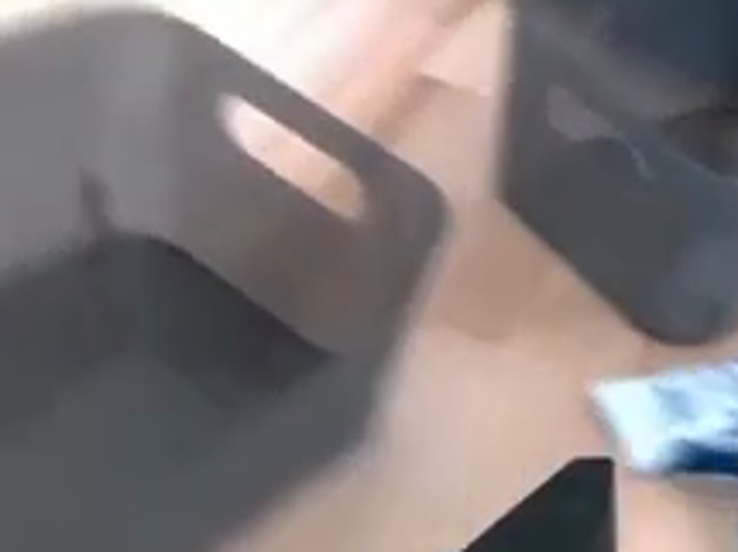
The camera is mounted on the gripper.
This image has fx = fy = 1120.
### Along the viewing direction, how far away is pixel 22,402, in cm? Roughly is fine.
I'd say 35 centimetres.

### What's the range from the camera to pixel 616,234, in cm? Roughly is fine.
40 centimetres or so.

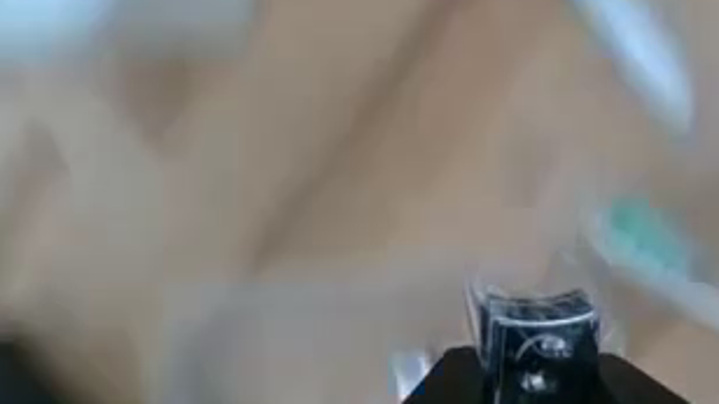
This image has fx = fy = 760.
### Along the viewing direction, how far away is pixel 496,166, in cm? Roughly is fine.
I'd say 27 centimetres.

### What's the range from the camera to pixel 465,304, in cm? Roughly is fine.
27 centimetres or so.

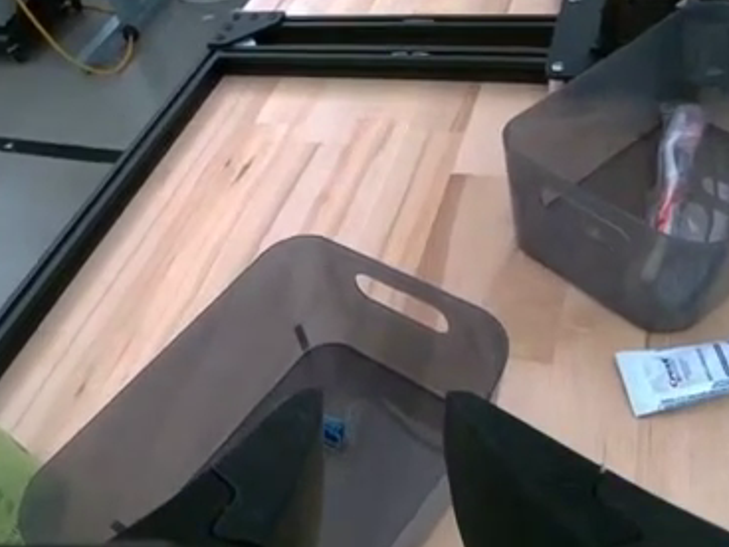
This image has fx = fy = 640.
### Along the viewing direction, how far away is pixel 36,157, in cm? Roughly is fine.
I'd say 218 centimetres.

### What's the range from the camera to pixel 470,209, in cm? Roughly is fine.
45 centimetres or so.

